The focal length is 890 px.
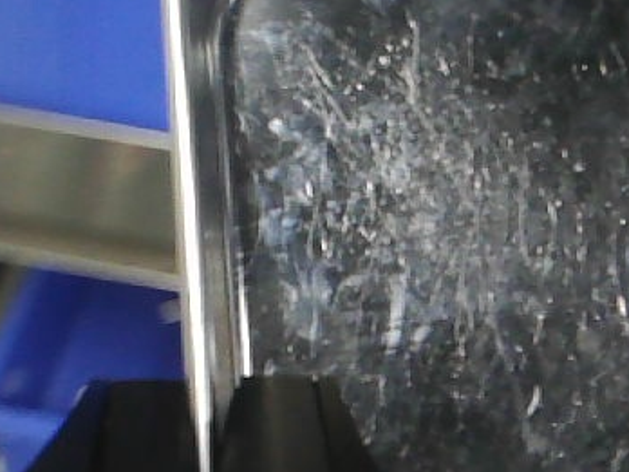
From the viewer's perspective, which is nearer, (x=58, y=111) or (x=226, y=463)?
(x=226, y=463)

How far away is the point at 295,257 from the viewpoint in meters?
0.16

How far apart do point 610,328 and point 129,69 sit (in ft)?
0.96

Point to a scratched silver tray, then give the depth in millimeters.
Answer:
(505, 234), 167 millimeters

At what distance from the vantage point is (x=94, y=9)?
38.9cm

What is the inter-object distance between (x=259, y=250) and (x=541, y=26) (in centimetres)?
6.8

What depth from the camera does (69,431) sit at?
0.317 ft

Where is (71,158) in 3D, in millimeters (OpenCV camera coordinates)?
(-124, -39, 445)

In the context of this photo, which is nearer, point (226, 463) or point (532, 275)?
point (226, 463)

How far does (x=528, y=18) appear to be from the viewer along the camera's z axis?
0.563 ft

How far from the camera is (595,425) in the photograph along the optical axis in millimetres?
166

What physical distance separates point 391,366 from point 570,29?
7.1 cm

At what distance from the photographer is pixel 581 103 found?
0.566 ft

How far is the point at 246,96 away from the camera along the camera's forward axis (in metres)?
0.16

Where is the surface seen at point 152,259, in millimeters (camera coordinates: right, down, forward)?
(-89, 13, 490)

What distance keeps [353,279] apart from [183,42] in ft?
0.17

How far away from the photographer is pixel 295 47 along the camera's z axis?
0.16 metres

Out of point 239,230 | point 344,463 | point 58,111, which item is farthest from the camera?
point 58,111
